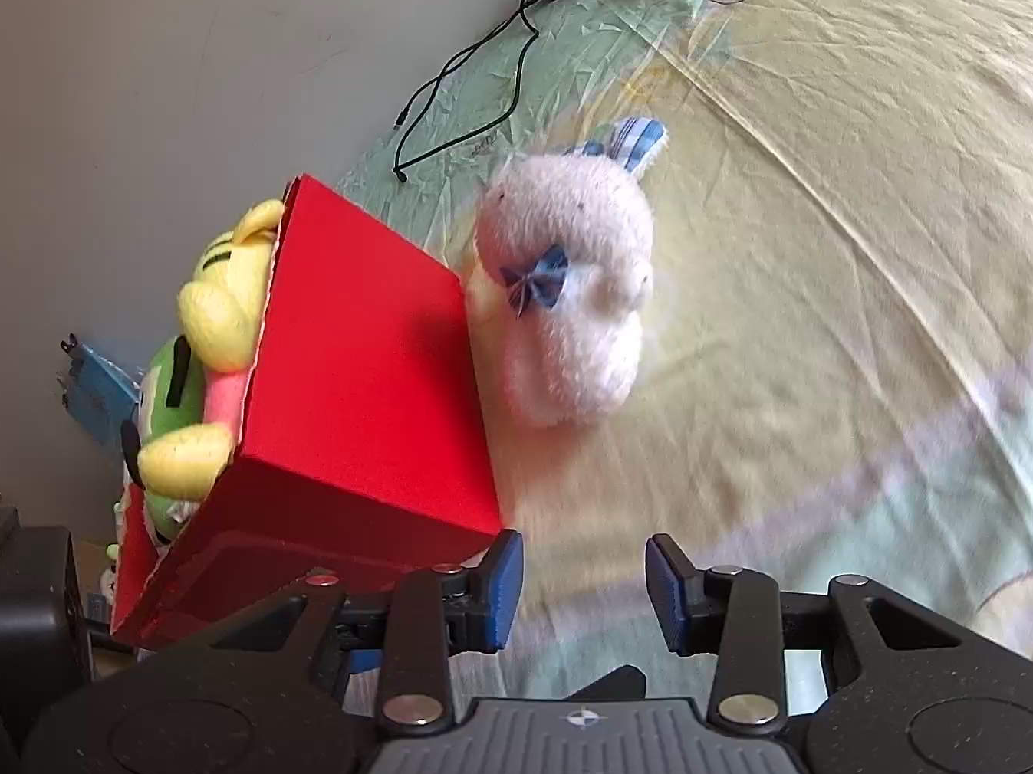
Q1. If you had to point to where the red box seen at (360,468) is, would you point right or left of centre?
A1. left

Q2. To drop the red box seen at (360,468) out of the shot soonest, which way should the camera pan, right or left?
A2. right

